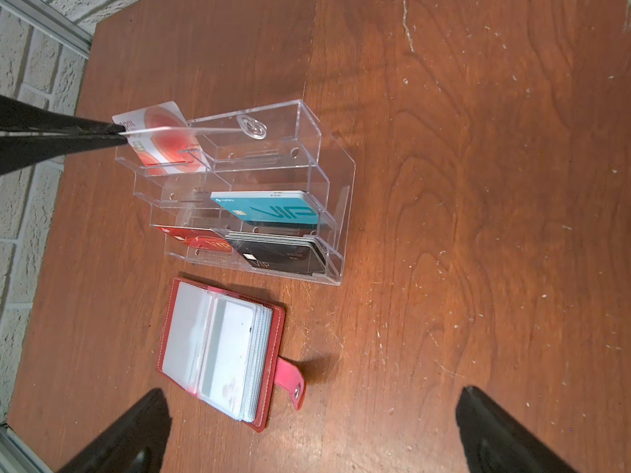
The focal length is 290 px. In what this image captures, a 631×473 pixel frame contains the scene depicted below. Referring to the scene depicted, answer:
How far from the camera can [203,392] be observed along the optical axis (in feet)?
0.926

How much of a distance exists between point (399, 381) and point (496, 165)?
0.540ft

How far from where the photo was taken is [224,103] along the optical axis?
36.1 centimetres

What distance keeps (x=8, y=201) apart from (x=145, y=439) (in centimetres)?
71.6

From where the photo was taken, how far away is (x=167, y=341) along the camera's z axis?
332 mm

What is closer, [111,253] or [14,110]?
[14,110]

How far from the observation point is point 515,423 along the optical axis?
7.5 cm

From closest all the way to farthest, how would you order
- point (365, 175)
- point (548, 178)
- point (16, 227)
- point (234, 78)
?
point (548, 178) → point (365, 175) → point (234, 78) → point (16, 227)

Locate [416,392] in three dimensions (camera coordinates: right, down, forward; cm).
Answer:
(7.3, 10.6, 21.2)

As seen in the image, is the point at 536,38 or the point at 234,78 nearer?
the point at 536,38

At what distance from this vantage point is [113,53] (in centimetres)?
52.4

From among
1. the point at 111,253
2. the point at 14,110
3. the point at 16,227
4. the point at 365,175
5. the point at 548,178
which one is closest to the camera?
the point at 14,110

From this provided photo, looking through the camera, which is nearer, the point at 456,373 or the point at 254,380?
the point at 456,373

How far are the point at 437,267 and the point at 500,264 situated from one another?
1.57 inches

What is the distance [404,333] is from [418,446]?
2.82 inches

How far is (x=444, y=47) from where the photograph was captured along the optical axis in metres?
0.244

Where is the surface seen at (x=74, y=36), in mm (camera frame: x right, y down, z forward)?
(-504, -391, 604)

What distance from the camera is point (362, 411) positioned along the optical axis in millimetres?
228

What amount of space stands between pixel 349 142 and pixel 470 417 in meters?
0.226

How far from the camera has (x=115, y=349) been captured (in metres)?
0.385

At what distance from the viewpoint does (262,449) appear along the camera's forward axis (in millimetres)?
262

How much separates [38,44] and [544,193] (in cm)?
85.9

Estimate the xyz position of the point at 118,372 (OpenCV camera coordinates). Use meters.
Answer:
(-0.255, 0.165, 0.375)
